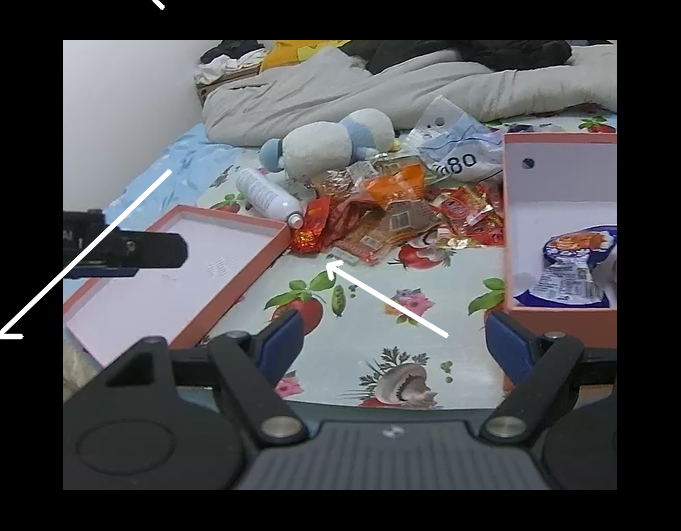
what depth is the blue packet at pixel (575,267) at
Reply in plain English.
Measured from the camera, the blue packet at pixel (575,267) is 0.352 m away.
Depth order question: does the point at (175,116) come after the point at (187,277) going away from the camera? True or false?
true
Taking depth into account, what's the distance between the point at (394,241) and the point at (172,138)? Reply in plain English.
A straight line from the point at (394,241) to the point at (172,138) would be 1.722 m long.
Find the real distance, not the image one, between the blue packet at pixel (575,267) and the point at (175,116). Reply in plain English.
The 3D distance between the blue packet at pixel (575,267) and the point at (175,116) comes to 2.022 m.
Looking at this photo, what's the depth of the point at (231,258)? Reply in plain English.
In this image, the depth of the point at (231,258) is roughly 0.618 m.
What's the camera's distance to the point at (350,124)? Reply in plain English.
The camera sees the point at (350,124) at a depth of 0.708 m.
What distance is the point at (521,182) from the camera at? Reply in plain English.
The estimated depth of the point at (521,182) from the camera is 0.530 m.
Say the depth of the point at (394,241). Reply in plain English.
From the lens, the point at (394,241) is about 0.550 m away.
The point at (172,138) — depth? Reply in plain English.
The depth of the point at (172,138) is 1.823 m.
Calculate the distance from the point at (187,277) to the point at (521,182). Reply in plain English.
The straight-line distance between the point at (187,277) and the point at (521,182) is 0.557 m.
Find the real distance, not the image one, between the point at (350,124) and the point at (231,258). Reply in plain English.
Between the point at (350,124) and the point at (231,258), the distance is 0.340 m.
